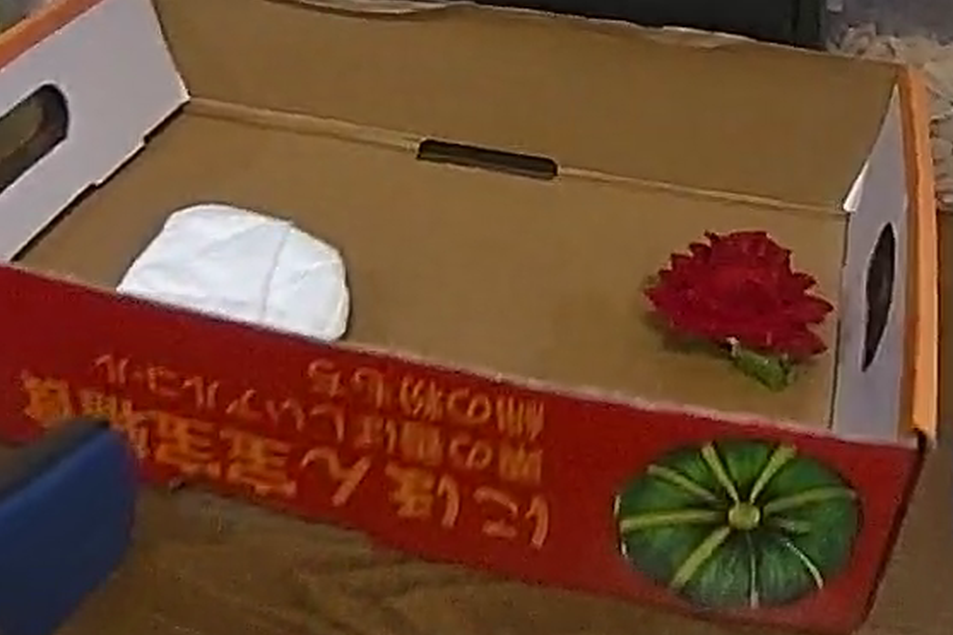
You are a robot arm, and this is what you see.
- If this image had been mistakenly mirrored left-to-right, on which side of the red artificial flower at [738, 286] would the white folded packet at [242, 262] appear, right or left?
- right
- If we want the red artificial flower at [738, 286] and the white folded packet at [242, 262] less likely to touch, which way should the red artificial flower at [738, 286] be nudged sideways in the picture, left or right?
- right
